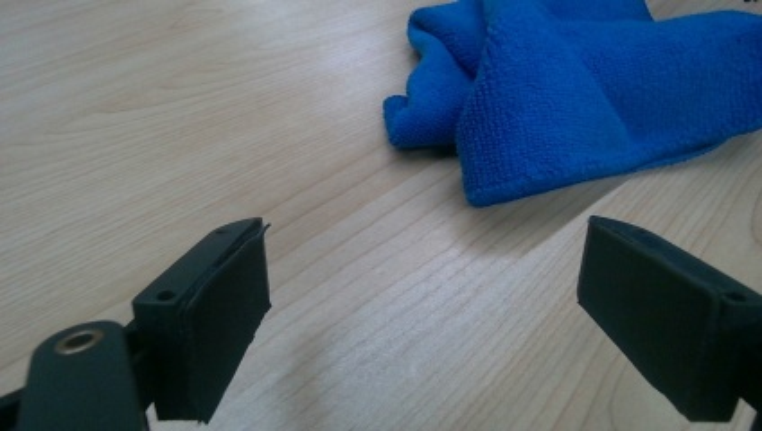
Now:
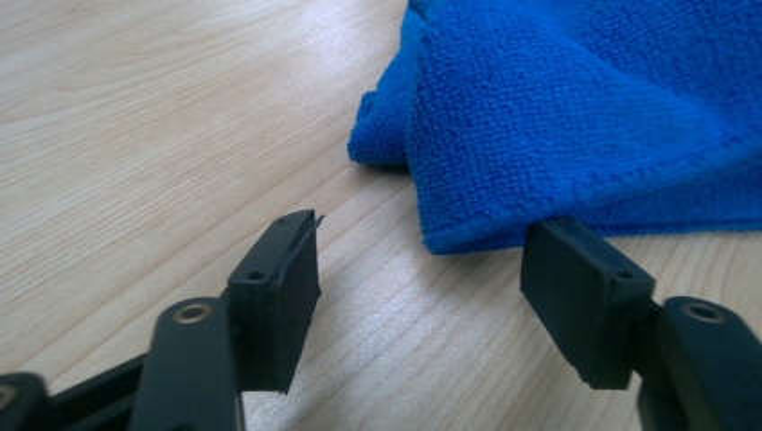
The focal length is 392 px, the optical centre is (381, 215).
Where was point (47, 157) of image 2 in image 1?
[154, 138]
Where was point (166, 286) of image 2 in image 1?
hidden
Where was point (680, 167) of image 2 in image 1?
moved
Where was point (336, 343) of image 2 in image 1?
[386, 291]
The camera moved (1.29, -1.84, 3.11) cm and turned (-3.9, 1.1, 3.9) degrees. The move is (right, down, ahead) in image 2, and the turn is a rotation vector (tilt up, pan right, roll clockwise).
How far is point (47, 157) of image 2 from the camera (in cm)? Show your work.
Match in image 1: (154, 138)
Lens distortion: small
Corrected for the turn = (154, 138) rotated by (3.9, -1.1, -3.9) degrees = (135, 125)
Disparity in x = 135 - 47 = 88 px
Pixels from centre = 135 - 381 = -246 px
Depth = (focal length · move right - pixels from centre · move ahead) / disparity = (392 · 1.29 - (-246) · 3.11) / 88 = (505.68 - (-765.06)) / 88 = 1270.74 / 88 = 14.4 cm
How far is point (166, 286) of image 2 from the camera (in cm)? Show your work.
Match in image 1: hidden, so can't triangulate
Estimated depth ≈ 11.7 cm
